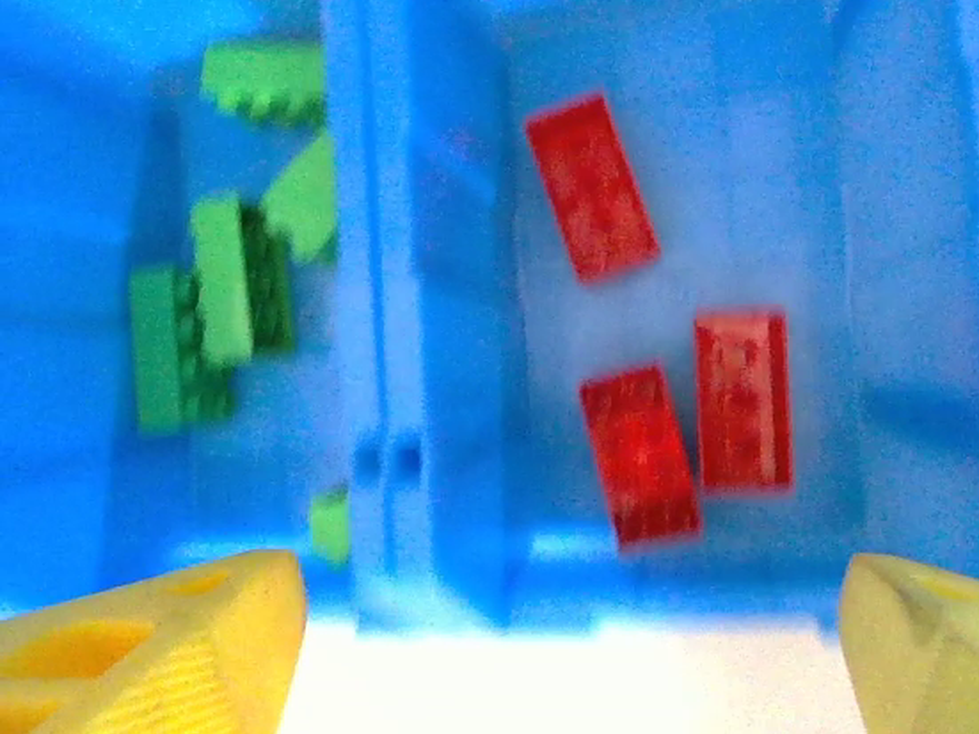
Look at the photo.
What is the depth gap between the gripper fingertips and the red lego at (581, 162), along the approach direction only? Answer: 197 mm along the approach axis.
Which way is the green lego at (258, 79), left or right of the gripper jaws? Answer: I'm going with left.
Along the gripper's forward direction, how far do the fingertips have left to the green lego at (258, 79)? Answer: Still 215 mm.
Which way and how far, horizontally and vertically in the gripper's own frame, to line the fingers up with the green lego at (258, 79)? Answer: Shift 122 mm left and 40 mm up.
